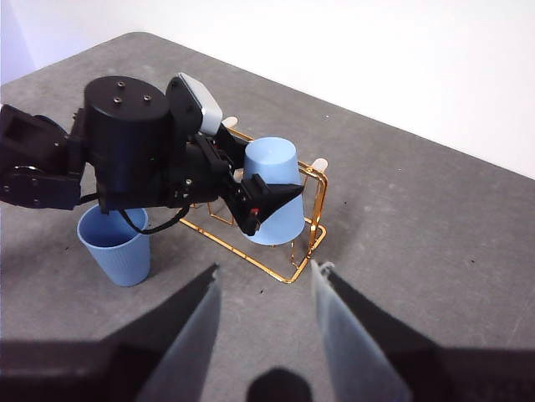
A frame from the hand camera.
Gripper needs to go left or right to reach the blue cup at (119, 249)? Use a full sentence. In this image, the blue cup at (119, 249) sits on the gripper's left.
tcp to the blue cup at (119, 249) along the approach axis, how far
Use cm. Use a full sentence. The fingertips would come level with the blue cup at (119, 249) after a forward move of 29.8cm.
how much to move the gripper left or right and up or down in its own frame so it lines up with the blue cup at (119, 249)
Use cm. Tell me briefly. It's 18.6cm left and 14.8cm down.
